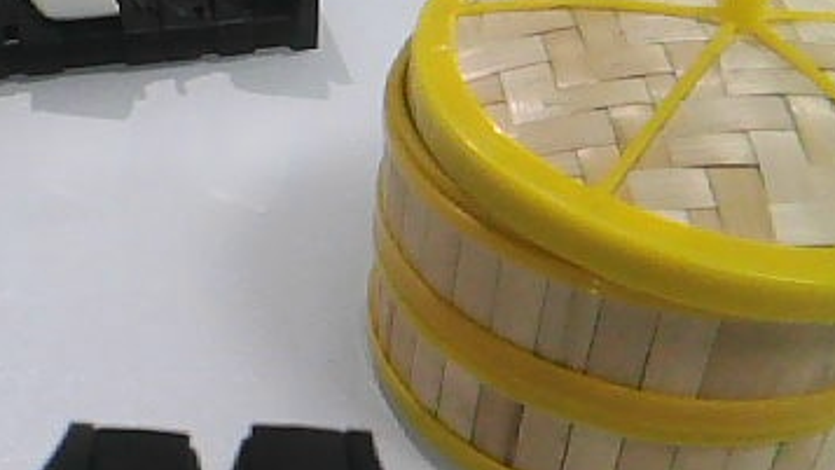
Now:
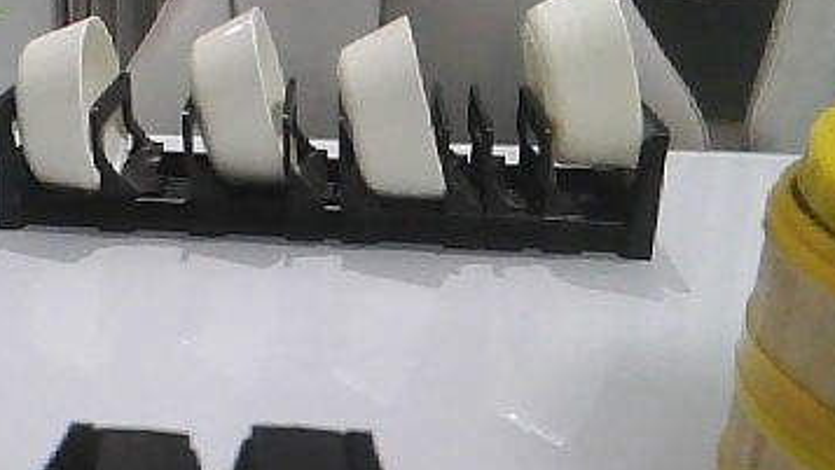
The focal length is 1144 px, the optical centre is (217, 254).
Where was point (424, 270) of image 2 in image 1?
[110, 96]
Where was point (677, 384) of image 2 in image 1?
[340, 199]
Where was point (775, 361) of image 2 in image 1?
[398, 246]
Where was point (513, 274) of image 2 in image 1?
[194, 88]
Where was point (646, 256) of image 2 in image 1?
[313, 44]
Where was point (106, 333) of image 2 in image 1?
out of view
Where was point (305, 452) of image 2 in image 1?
on the gripper
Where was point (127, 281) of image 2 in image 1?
out of view
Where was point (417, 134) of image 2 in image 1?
out of view
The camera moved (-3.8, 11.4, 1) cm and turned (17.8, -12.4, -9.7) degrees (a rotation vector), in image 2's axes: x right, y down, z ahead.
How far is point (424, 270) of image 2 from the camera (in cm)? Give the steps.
In image 1: (110, 96)
Lens distortion: small
Without the rotation = (110, 96) rotated by (-17.8, 12.4, 9.7) degrees = (357, 460)
Parallax in y = 460 - 270 = 190 px
Pixels from centre = 460 - 254 = 206 px
Depth = (focal length * move down - pixels from centre * move ahead) / parallax = (1144 * 11.4 - 206 * 1) / 190 = (13041.6 - 206) / 190 = 12835.6 / 190 = 67.6 cm
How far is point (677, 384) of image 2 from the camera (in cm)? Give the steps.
In image 1: (340, 199)
Lens distortion: small
Without the rotation = (340, 199) rotated by (-17.8, 12.4, 9.7) degrees = (588, 614)
Parallax in y = 614 - 384 = 230 px
Pixels from centre = 614 - 254 = 360 px
Depth = (focal length * move down - pixels from centre * move ahead) / parallax = (1144 * 11.4 - 360 * 1) / 230 = (13041.6 - 360) / 230 = 12681.6 / 230 = 55.1 cm
